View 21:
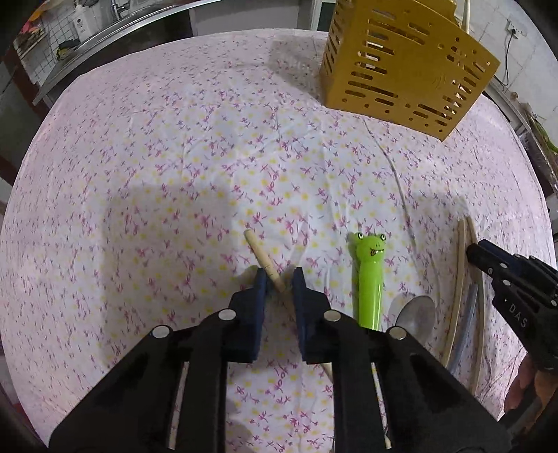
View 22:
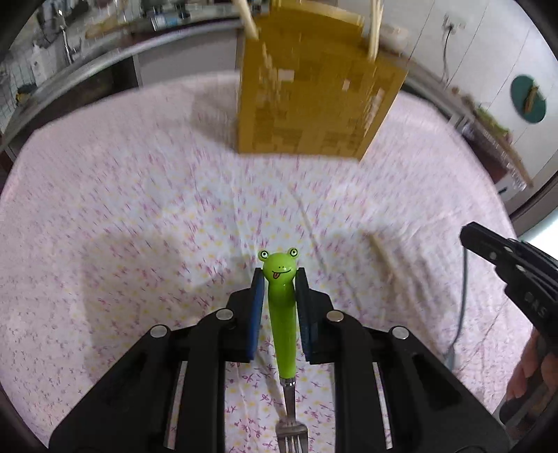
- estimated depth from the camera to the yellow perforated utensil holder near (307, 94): 0.164m
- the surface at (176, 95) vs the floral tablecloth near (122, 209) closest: the floral tablecloth near (122, 209)
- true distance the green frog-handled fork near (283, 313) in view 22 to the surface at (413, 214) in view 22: 0.204m
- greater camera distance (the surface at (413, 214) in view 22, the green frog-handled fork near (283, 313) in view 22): the surface at (413, 214) in view 22
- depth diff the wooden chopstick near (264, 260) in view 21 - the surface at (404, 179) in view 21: -0.028m
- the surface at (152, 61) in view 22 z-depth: 0.558m
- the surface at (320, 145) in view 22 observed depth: 0.221m
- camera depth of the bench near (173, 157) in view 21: 0.145m
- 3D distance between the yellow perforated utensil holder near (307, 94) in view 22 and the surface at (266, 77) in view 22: 0.040m
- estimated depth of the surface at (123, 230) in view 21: 0.122m
